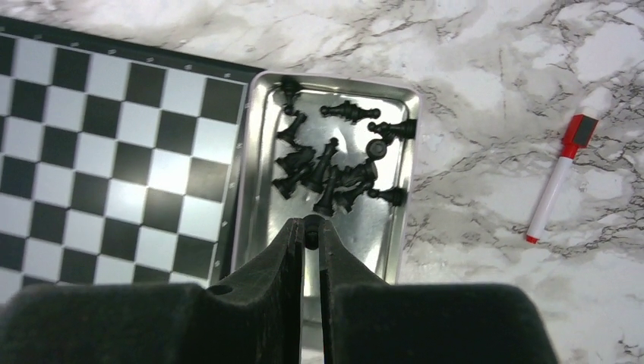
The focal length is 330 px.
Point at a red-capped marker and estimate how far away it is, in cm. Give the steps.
Location: (578, 136)
Opposite edges: (528, 241), (590, 108)
Apparent size = √((590 - 528)² + (241 - 108)²) = 147 px
Real size ≈ 11.5 cm
Depth = focal length × real size / apparent size = 330 × 11.5 / 147 = 25.8 cm
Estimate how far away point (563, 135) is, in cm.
25.8
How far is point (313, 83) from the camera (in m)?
0.248
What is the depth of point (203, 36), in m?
0.270
